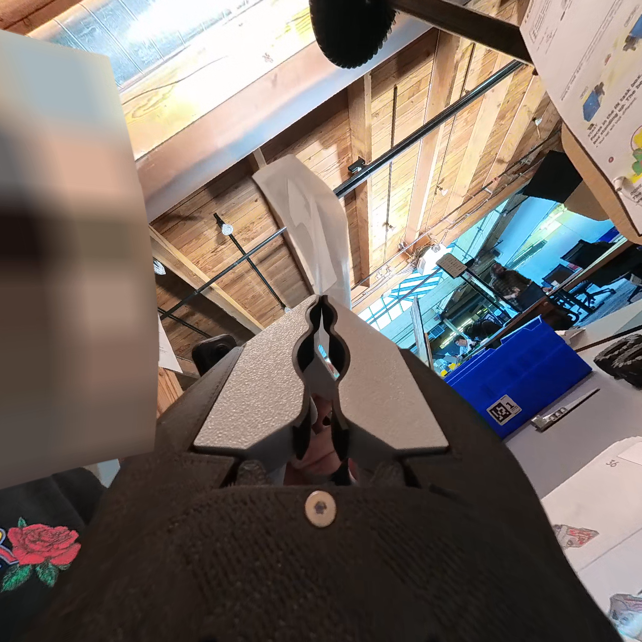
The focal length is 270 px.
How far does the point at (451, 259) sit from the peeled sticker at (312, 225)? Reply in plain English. Somewhere around 3.86 m.
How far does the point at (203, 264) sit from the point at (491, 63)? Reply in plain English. Somewhere around 4.73 m.
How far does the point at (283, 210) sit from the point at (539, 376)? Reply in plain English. Somewhere around 0.48 m.
